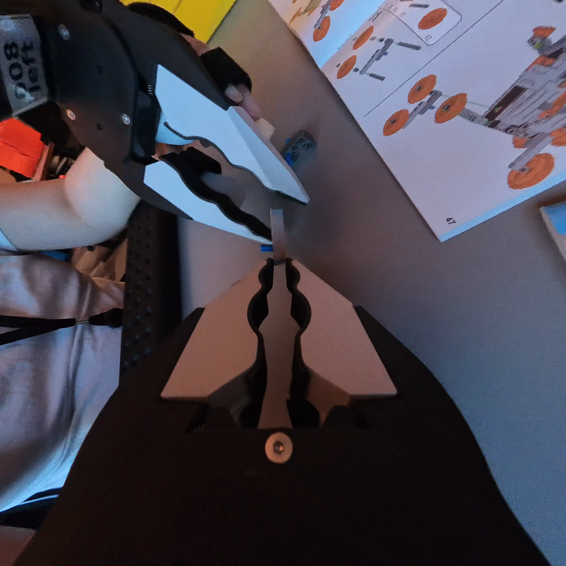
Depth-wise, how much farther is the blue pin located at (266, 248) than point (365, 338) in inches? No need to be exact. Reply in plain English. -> It's 3 inches deeper.
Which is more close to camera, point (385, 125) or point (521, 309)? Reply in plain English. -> That would be point (521, 309).
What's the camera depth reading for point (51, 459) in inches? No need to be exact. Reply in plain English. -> Maybe 12 inches.
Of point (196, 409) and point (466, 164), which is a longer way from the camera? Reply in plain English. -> Point (466, 164) is the farther one.
